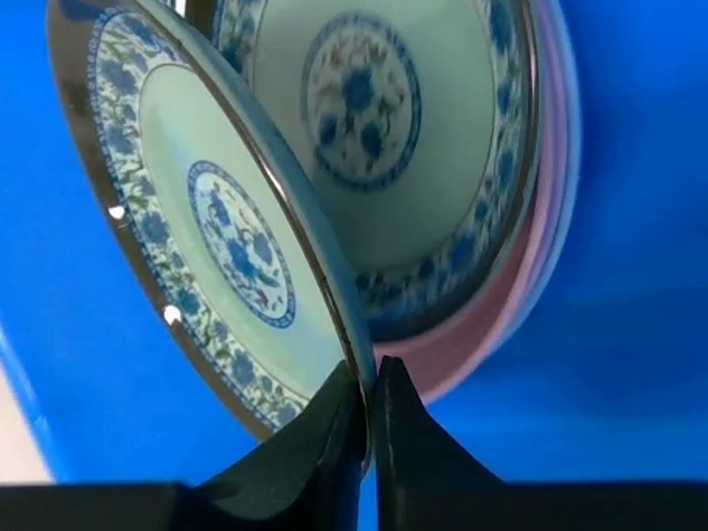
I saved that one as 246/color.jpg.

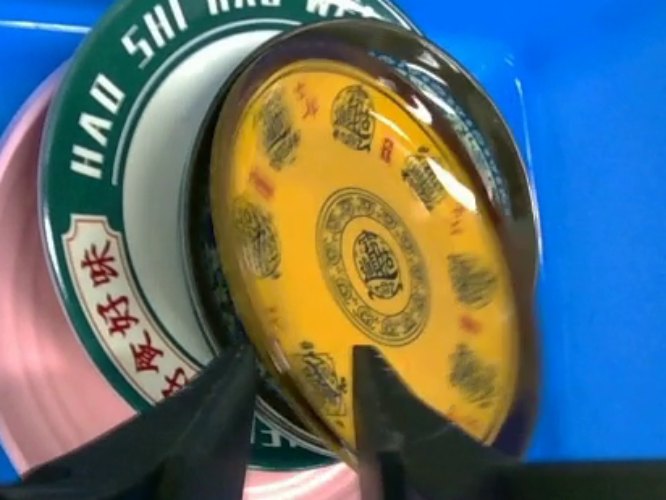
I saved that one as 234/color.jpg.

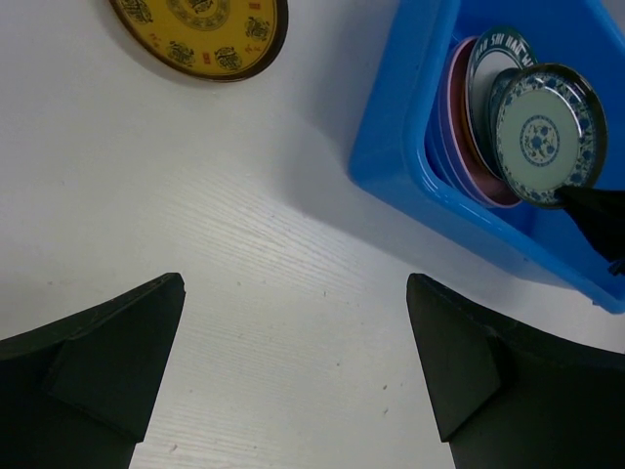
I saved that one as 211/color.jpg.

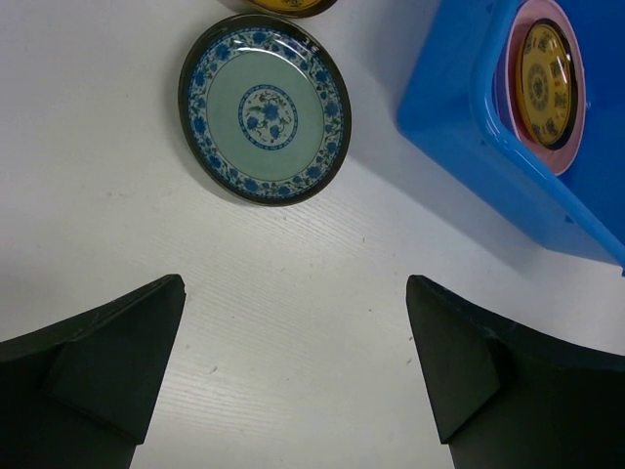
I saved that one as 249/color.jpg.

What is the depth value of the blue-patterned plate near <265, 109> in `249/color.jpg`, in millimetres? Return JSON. {"value_mm": 318}
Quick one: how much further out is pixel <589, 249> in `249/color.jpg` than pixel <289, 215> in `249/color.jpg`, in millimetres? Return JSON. {"value_mm": 96}
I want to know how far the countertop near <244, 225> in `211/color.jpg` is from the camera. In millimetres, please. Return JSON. {"value_mm": 334}
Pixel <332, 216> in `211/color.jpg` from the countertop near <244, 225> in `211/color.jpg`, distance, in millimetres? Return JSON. {"value_mm": 92}
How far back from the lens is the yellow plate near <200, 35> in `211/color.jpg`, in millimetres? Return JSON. {"value_mm": 313}
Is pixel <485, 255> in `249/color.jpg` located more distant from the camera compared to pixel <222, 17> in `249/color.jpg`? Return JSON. {"value": true}
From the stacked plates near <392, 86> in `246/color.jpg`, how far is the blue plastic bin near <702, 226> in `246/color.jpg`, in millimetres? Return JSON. {"value_mm": 101}
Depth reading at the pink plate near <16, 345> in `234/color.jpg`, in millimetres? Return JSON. {"value_mm": 171}
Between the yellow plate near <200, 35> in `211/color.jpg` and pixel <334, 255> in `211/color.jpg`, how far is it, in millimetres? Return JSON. {"value_mm": 227}
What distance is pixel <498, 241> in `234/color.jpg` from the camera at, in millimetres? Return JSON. {"value_mm": 244}
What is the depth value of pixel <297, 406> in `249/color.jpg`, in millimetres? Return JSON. {"value_mm": 357}
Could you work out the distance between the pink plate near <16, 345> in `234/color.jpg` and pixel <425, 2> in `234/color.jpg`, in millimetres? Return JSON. {"value_mm": 213}
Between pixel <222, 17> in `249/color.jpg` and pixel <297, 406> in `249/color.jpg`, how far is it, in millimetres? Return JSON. {"value_mm": 342}
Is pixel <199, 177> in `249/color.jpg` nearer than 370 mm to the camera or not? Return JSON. {"value": true}
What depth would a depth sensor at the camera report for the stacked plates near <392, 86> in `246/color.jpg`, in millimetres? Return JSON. {"value_mm": 184}
